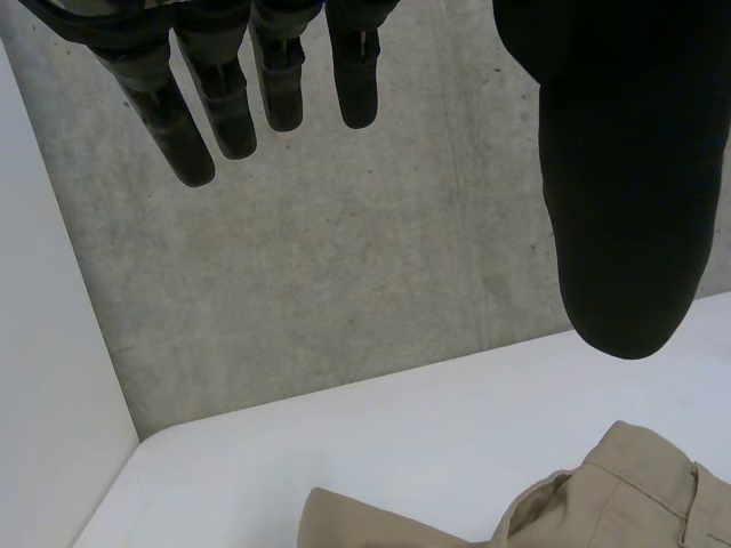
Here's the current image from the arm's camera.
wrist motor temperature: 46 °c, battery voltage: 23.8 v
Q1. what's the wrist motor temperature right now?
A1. the wrist motor is at 46 °c.

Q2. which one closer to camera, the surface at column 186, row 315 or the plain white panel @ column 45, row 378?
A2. The plain white panel @ column 45, row 378

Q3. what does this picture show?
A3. black robotic fingers hang over a grey concrete-looking surface, with plain white surfaces along the left and bottom and some tan fabric in the bottom right.

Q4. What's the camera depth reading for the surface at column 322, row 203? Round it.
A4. 0.66 m

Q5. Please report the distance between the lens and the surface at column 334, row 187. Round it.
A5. 0.66 m

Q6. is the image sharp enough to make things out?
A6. yes, it's reasonably clear, though the dark parts up top lose some detail.

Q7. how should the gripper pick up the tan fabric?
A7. pinch a fold gently and lift slowly

